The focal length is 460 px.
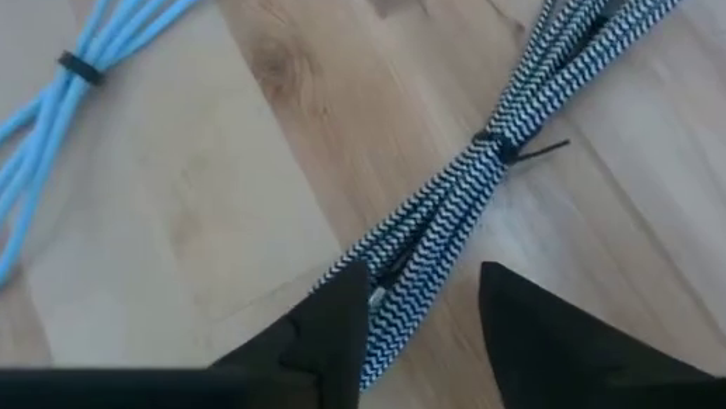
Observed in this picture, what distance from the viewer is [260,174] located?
0.135 m

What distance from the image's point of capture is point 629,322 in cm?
11.4

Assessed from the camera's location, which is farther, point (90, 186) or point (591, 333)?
point (90, 186)

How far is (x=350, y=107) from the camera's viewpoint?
135 millimetres

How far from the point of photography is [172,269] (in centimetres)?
13.3

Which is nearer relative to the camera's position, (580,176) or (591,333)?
(591,333)

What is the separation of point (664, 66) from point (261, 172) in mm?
119

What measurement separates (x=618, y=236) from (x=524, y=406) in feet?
0.202

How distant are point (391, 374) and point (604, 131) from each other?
3.47 inches

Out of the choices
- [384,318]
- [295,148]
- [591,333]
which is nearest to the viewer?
[591,333]

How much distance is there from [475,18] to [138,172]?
0.111 meters

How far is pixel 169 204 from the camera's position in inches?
5.37

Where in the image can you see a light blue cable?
(45, 128)

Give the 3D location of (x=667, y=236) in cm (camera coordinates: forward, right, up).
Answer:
(11.6, 8.0, -0.9)

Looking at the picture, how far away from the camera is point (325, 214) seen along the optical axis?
13.0cm

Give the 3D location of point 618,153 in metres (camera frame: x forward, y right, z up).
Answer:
(0.122, 0.070, 0.014)

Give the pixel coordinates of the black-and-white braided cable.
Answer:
(495, 176)

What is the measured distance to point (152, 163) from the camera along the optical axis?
0.458ft

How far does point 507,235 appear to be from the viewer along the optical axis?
12.2 centimetres
